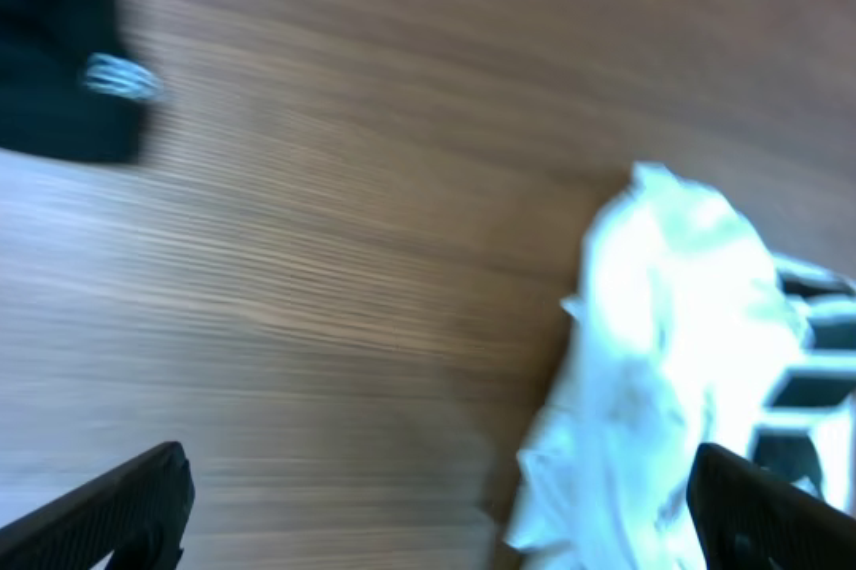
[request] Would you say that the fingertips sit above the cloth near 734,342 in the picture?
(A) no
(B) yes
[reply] A
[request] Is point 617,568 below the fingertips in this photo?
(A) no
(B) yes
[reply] B
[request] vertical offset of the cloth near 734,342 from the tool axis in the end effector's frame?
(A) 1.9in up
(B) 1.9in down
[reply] B
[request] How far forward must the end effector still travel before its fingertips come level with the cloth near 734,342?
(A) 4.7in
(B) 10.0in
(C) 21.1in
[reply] A
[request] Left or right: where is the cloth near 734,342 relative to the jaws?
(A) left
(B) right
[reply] B
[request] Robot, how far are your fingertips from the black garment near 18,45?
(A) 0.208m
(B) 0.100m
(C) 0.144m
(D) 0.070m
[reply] A
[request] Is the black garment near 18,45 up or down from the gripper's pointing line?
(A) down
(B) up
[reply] B
